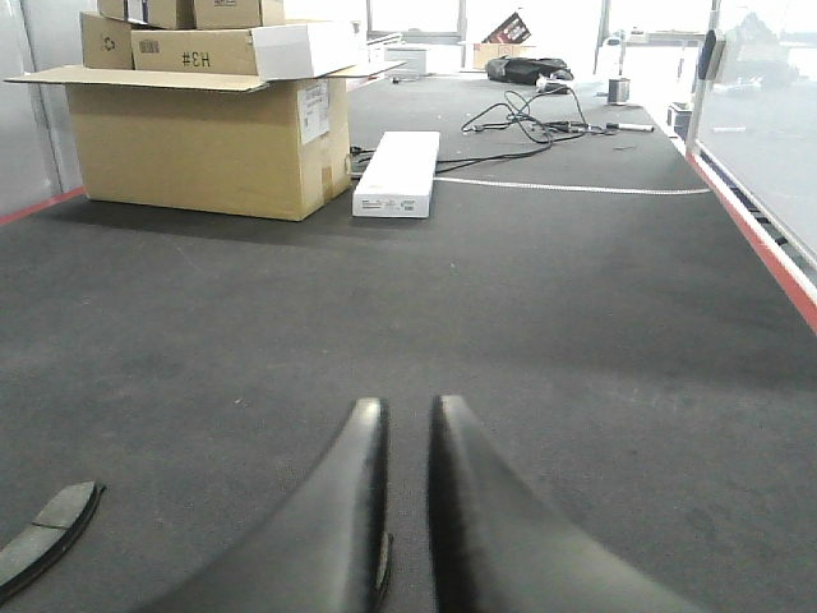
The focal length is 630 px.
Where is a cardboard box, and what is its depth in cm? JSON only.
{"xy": [296, 50], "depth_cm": 95.3}
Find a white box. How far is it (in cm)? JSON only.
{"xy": [396, 184], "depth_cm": 118.3}
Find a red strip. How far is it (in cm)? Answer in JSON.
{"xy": [32, 210], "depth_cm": 120.6}
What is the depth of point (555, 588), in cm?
6.3
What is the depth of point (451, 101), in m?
2.54
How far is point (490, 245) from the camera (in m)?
1.03
